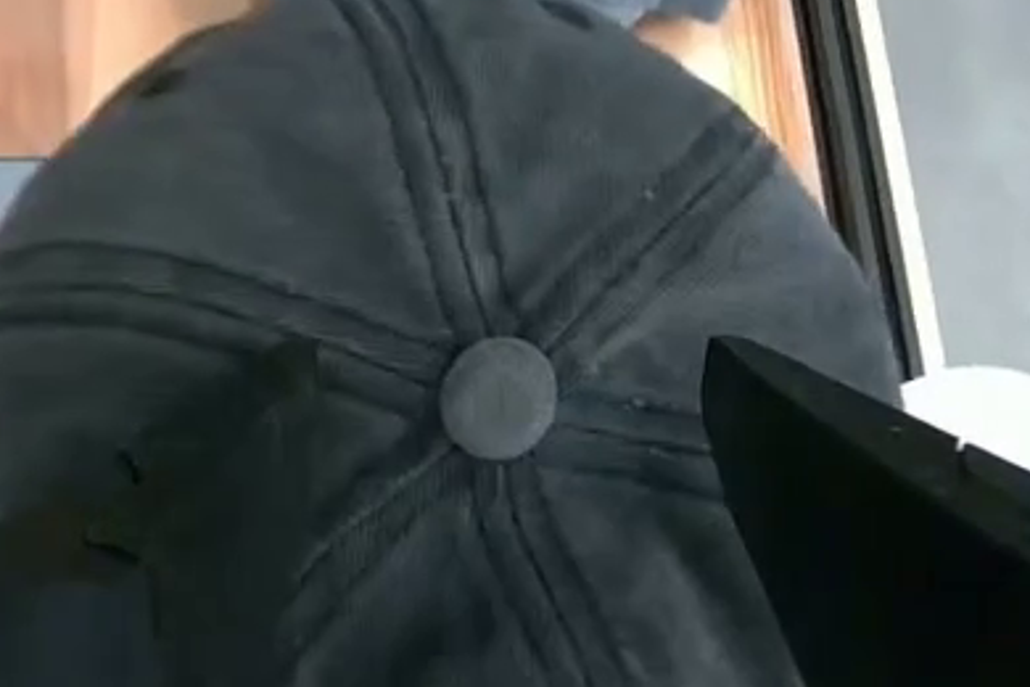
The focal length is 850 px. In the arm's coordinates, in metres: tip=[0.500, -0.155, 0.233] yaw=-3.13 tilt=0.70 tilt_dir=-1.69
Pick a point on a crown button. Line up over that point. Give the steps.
Crown button: at (500, 395)
Going straight down, the gripper lands at: (523, 368)
Gap right in the picture ≈ -0.003 m
Gap up in the picture ≈ -0.004 m
Picture right, in the arm's axes = (cos(yaw), sin(yaw)) = (cos(-3.13), sin(-3.13)) = (-1.000, -0.012)
Picture up, in the arm's axes = (-sin(yaw), cos(yaw)) = (0.012, -1.000)
Move = gap right · picture right + gap up · picture up = -0.003 · (-1.000, -0.012) + (-0.004) · (0.012, -1.000) = (0.003, 0.004) m
New position = tip + move = (0.500, -0.155) + (0.003, 0.004) = (0.503, -0.151) m
Distance to move = √(0.003² + 0.004²) = 0.005 m
Lined up to begin with (within 0.02 m)? 0.005 < 0.02, so yes
